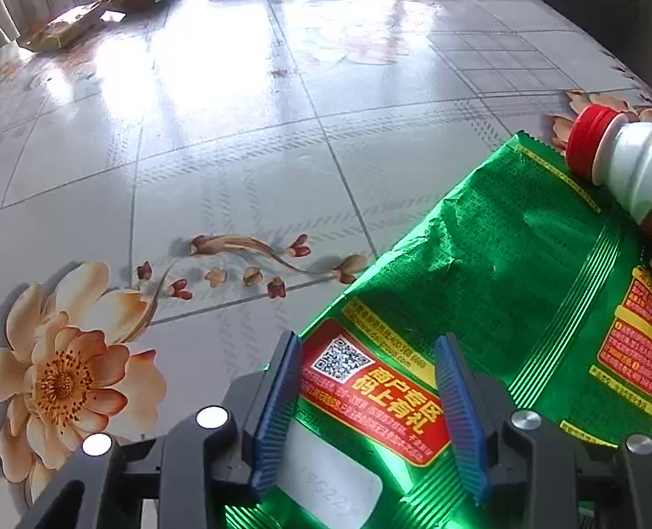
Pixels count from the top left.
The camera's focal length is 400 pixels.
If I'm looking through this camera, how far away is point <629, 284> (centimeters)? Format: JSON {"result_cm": 12.9}
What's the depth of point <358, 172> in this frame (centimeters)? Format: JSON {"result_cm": 17.9}
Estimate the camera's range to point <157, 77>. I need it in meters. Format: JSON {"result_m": 0.238}
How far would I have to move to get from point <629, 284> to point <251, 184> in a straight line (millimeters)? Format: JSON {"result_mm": 173}
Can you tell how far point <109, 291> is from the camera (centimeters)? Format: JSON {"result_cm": 14.8}
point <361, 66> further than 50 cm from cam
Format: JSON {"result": false}
